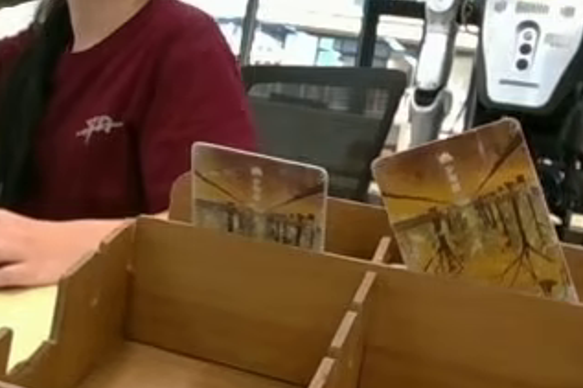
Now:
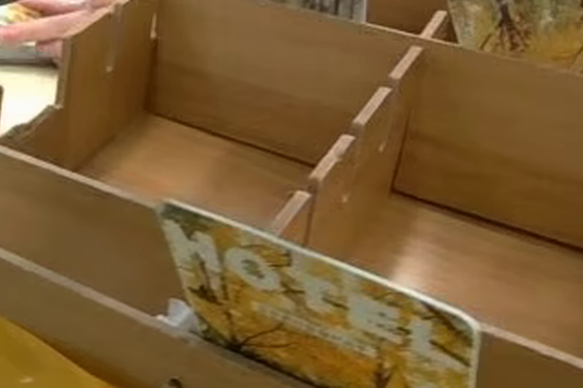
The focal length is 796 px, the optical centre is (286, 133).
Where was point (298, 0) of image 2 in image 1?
[264, 234]
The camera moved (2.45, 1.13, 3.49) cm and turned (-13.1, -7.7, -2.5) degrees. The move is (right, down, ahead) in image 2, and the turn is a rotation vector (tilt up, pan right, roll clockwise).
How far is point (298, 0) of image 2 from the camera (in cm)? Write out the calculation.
Match in image 1: (264, 234)
Lens distortion: small
Corrected for the turn = (264, 234) rotated by (13.1, 7.7, 2.5) degrees = (371, 52)
Parallax in x = 371 − 298 = 73 px
Pixels from centre = 371 − 286 = 85 px
Depth = (focal length × move right − pixels from centre × move ahead) ÷ parallax = (796 × 2.45 − 85 × 3.49) ÷ 73 = (1950.2 − 296.65) ÷ 73 = 1653.55 ÷ 73 = 22.7 cm
